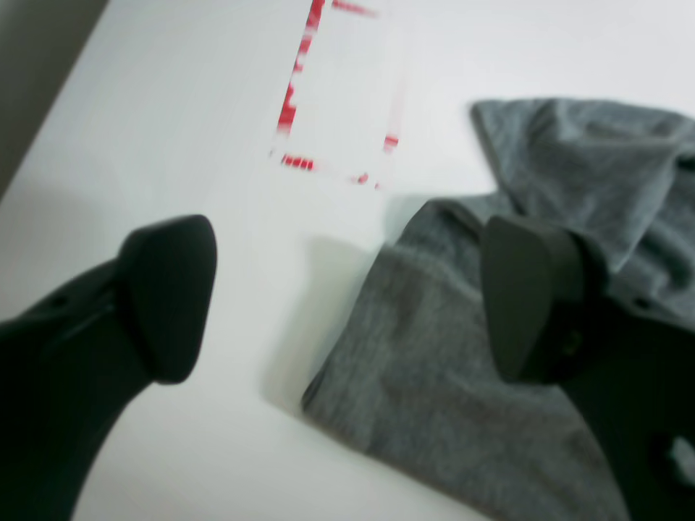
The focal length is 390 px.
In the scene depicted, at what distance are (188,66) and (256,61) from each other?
4.7cm

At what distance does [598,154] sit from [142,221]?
299 millimetres

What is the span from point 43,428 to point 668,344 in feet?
0.309

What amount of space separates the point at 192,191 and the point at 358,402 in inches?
6.47

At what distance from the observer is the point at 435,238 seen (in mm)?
256

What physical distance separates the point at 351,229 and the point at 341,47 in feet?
0.492

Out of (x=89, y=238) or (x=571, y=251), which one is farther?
(x=89, y=238)

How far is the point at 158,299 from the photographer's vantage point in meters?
0.081

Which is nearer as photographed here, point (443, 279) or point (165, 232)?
point (165, 232)

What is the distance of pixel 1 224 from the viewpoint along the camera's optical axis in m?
0.232

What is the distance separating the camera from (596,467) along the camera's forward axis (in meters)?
0.218

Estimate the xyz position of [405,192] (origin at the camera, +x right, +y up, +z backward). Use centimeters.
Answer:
(3.9, 4.6, -26.6)

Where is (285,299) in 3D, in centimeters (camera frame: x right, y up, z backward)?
(-3.7, -2.3, -23.5)

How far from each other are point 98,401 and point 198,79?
265mm

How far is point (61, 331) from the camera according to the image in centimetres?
6.2

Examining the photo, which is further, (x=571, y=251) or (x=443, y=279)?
(x=443, y=279)

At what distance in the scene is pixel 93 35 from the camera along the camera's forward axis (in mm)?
282

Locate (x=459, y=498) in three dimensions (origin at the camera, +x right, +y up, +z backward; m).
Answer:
(0.061, -0.129, -0.209)

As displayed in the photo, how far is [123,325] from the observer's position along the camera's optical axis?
73 mm

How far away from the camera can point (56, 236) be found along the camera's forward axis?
0.233 meters

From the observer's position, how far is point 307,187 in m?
0.260
